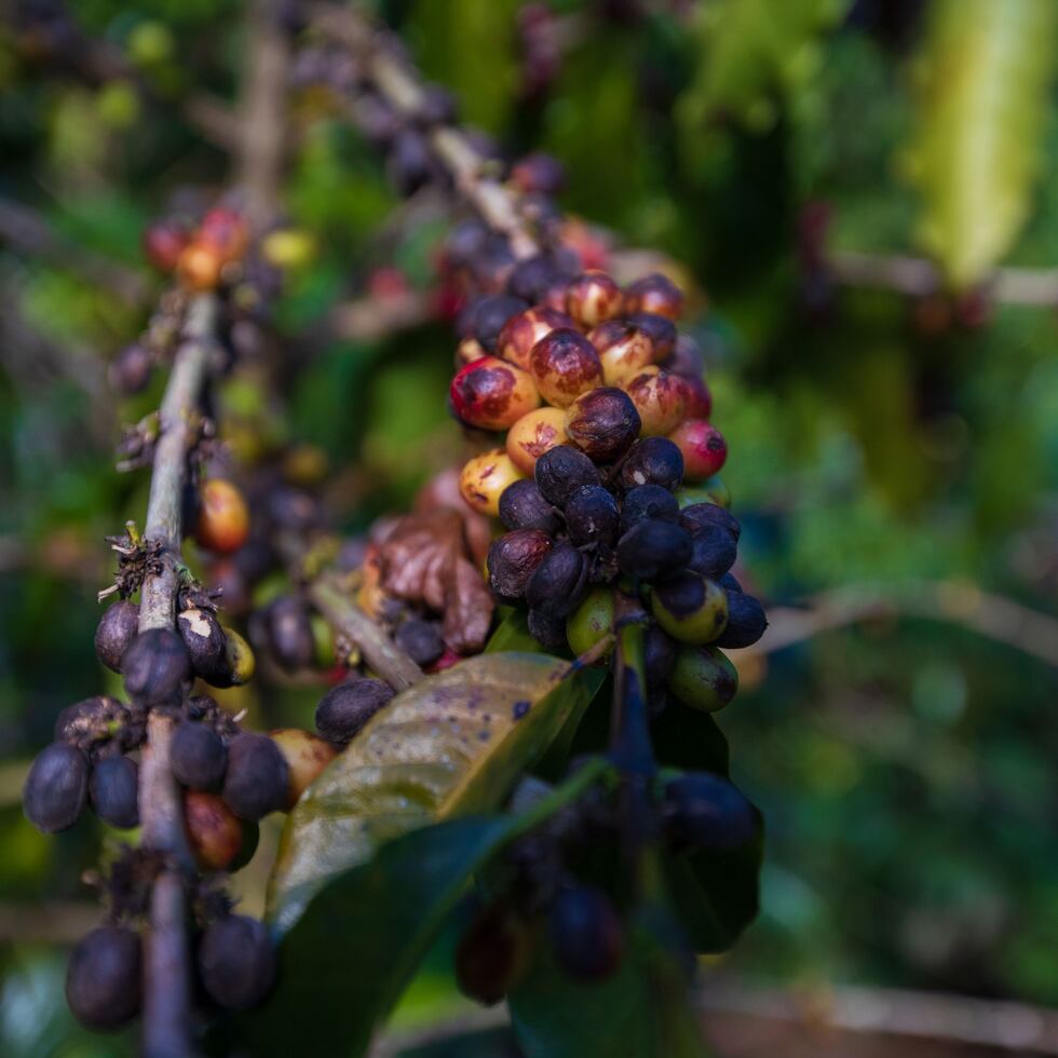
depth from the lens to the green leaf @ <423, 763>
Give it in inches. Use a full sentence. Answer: Relative to the camera, the green leaf @ <423, 763> sits at a depth of 8.6 inches.
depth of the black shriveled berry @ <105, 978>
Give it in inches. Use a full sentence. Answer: Relative to the camera, the black shriveled berry @ <105, 978> sits at a depth of 7.6 inches.
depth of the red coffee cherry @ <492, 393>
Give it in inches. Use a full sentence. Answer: Relative to the camera, the red coffee cherry @ <492, 393> sits at a depth of 10.0 inches.
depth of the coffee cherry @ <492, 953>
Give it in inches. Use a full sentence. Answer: Relative to the camera, the coffee cherry @ <492, 953> sits at a depth of 7.8 inches.
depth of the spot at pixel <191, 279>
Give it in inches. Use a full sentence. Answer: Relative to the camera, the spot at pixel <191, 279> sits at a depth of 13.3 inches.
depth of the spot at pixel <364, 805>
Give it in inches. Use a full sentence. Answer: Relative to the camera, the spot at pixel <364, 805> sits at a depth of 8.6 inches.
